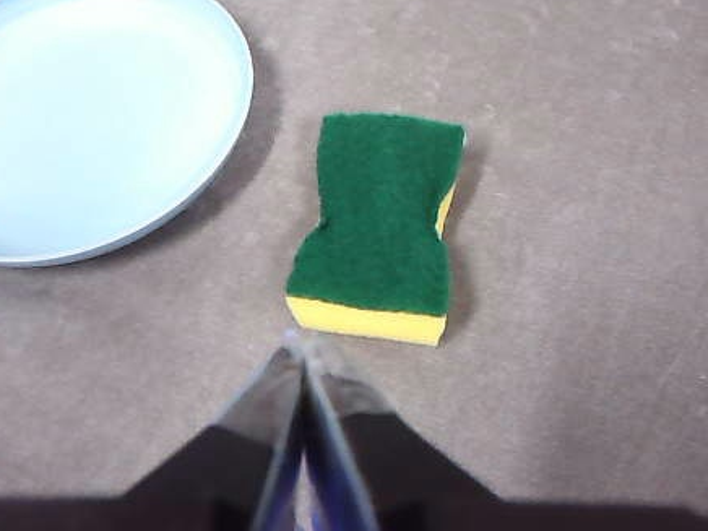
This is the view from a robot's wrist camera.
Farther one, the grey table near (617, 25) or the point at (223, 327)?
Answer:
the grey table near (617, 25)
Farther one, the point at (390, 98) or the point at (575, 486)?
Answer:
the point at (390, 98)
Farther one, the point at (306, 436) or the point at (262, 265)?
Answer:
the point at (262, 265)
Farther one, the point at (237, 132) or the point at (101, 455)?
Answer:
the point at (237, 132)
